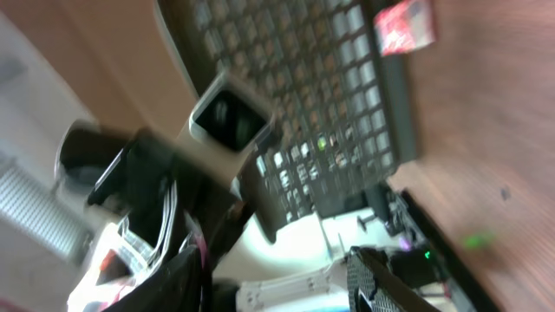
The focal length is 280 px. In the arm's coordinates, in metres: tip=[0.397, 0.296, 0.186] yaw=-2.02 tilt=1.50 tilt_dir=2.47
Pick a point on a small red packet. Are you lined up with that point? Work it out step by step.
Small red packet: pixel (403, 24)
Going straight down, the gripper lands: right of the image
Offset right in the image ≈ -0.083 m
Offset up in the image ≈ -0.232 m
Image right, in the arm's axes = (cos(yaw), sin(yaw)) = (cos(-2.02), sin(-2.02)) = (-0.434, -0.901)
Image up, in the arm's axes = (-sin(yaw), cos(yaw)) = (0.901, -0.434)
Move = offset right × image right + offset up × image up = -0.083 × (-0.434, -0.901) + (-0.232) × (0.901, -0.434) = (-0.173, 0.175) m
New position = tip + move = (0.397, 0.296) + (-0.173, 0.175) = (0.224, 0.471) m
Distance to move = √((-0.173)² + 0.175²) = 0.246 m
Lined up (within 0.02 m)? 0.246 ≥ 0.02, so no
